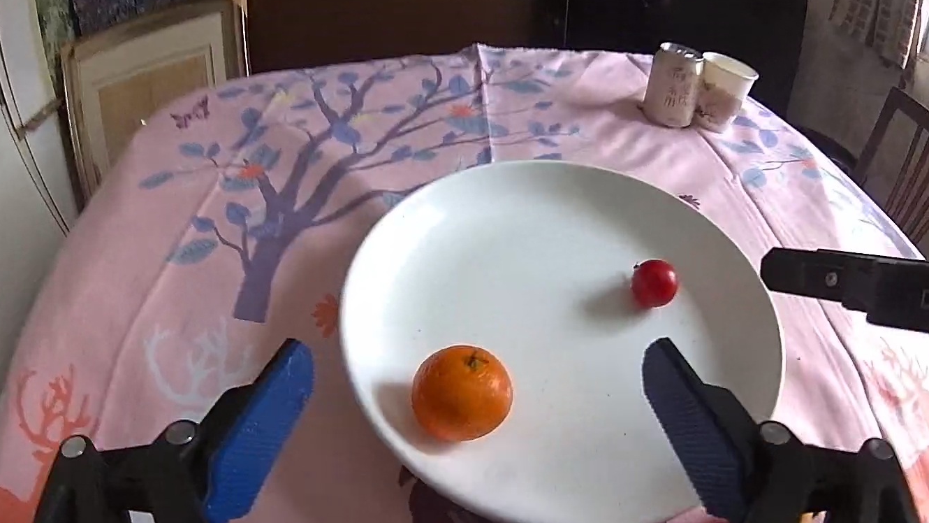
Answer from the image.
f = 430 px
- width of the small orange tangerine at column 461, row 392 in scene: 46 mm
